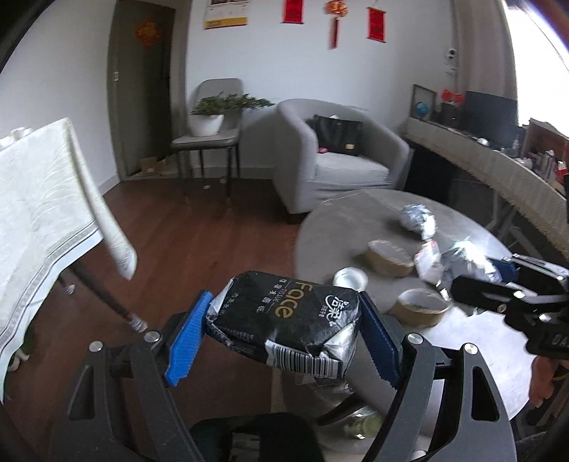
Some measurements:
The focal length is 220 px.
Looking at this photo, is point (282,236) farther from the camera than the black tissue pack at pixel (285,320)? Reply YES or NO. YES.
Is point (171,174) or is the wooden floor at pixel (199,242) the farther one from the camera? point (171,174)
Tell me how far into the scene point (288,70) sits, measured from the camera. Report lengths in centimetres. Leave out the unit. 123.4
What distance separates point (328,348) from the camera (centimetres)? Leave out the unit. 7.9
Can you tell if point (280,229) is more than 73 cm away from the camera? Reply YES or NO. YES.
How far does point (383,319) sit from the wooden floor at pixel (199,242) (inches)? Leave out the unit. 43.2
